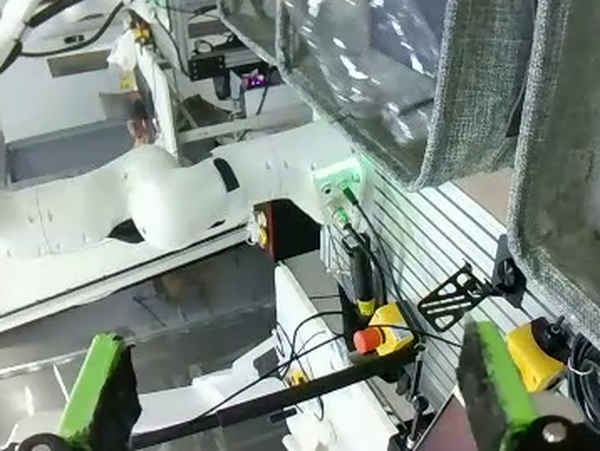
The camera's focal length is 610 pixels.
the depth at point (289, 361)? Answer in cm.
125.0 cm
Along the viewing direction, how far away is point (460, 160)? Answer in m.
0.388 m
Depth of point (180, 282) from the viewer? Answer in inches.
163.5 in
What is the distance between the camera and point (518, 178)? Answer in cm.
33.4 cm
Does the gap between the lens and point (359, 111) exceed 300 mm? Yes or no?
yes
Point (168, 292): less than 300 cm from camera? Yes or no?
no
